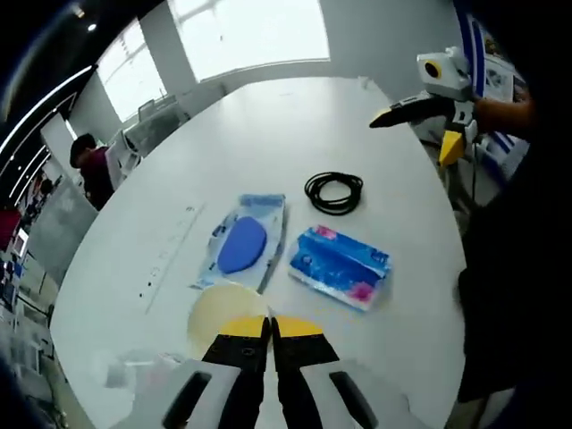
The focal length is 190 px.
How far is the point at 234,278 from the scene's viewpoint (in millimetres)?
285

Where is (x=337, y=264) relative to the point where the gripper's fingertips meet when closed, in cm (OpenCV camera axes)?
(8.1, 0.0, 11.5)

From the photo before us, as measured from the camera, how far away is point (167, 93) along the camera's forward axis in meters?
2.167

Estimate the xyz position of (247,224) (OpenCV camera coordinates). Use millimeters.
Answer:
(-56, -2, 343)

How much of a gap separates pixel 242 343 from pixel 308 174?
0.386 meters

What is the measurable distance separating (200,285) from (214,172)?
0.325 m

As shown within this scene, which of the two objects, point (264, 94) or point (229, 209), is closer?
point (229, 209)

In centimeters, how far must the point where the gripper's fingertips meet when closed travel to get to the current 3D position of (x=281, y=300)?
14.8

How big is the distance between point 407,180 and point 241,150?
1.530 ft

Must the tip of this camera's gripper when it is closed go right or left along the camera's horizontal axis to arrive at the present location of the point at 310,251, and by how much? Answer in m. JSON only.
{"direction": "right", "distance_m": 0.047}

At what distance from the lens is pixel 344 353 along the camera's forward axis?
196mm

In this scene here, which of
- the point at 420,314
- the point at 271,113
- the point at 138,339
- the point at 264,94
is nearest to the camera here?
the point at 420,314

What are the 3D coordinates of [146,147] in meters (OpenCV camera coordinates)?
(-0.995, -0.593, 1.087)

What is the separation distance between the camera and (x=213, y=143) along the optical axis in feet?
2.052

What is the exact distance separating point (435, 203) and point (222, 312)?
1.408 ft

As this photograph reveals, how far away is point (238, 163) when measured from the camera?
498 millimetres

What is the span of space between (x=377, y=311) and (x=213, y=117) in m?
1.073

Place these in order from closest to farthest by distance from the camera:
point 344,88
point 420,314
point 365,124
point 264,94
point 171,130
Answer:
point 420,314
point 365,124
point 344,88
point 264,94
point 171,130

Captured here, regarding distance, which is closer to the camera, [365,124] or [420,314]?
[420,314]

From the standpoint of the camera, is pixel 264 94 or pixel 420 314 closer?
pixel 420 314

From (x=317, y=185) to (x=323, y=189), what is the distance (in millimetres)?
15

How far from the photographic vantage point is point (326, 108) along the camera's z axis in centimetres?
66.1

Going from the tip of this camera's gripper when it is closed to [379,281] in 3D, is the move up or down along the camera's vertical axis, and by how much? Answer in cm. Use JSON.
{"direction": "down", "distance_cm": 2.3}

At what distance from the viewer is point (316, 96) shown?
0.791 metres

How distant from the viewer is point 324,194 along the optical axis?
1.201 ft

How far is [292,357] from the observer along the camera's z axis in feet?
0.214

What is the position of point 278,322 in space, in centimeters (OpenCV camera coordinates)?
(0.0, 5.4, 9.7)
